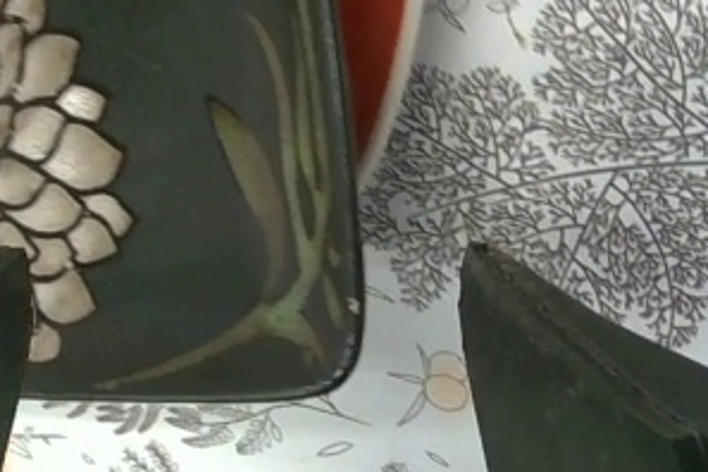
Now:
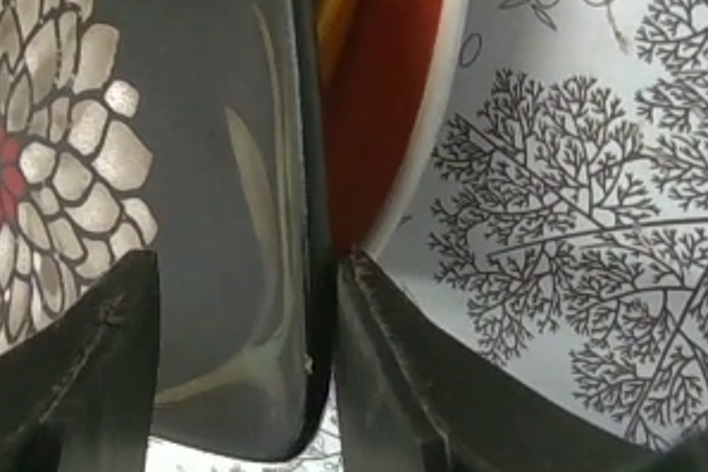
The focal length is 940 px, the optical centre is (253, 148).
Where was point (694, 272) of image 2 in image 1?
[584, 212]
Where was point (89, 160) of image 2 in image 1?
[39, 164]
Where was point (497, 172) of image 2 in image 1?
[414, 149]
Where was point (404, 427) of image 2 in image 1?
on the gripper
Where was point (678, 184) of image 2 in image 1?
[569, 146]
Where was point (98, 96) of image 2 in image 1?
[51, 102]
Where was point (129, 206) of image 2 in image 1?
[93, 202]
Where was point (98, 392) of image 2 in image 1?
on the gripper
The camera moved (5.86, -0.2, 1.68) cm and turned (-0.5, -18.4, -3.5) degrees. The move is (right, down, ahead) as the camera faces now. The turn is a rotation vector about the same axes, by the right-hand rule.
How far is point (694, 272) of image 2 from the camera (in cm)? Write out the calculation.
In image 1: (584, 212)
Lens distortion: small
Without the rotation = (584, 212) rotated by (0.5, 18.4, 3.5) degrees = (976, 250)
Shift in x = 976 - 694 = 282 px
Pixels from centre = 976 - 253 = 723 px
Depth = (focal length * move right - pixels from centre * move ahead) / shift = (940 * 5.86 - 723 * 1.68) / 282 = (5508.4 - 1214.64) / 282 = 4293.76 / 282 = 15.2 cm
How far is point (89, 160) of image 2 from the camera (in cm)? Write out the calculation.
In image 1: (39, 164)
Lens distortion: small
Without the rotation = (39, 164) rotated by (0.5, 18.4, 3.5) degrees = (344, 152)
Shift in x = 344 - 89 = 255 px
Pixels from centre = 344 - 253 = 91 px
Depth = (focal length * move right - pixels from centre * move ahead) / shift = (940 * 5.86 - 91 * 1.68) / 255 = (5508.4 - 152.88) / 255 = 5355.52 / 255 = 21.0 cm
